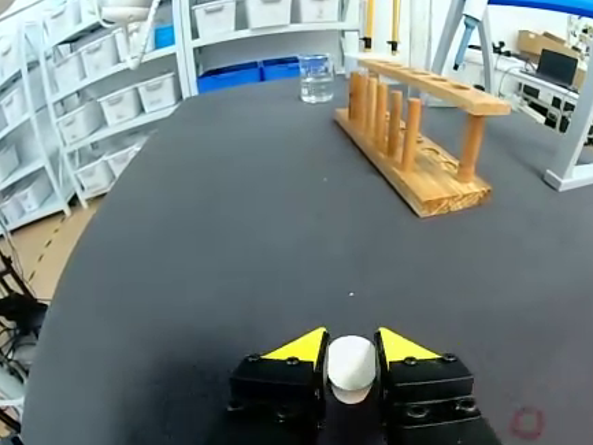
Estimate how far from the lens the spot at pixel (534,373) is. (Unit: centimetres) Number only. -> 8.6
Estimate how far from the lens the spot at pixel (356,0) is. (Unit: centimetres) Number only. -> 170.7
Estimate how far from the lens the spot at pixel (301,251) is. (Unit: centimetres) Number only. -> 18.0
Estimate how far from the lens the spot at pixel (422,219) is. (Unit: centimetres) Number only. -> 18.9
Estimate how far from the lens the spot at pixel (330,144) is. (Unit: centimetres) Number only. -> 31.3
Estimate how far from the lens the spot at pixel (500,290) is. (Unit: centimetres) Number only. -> 12.8
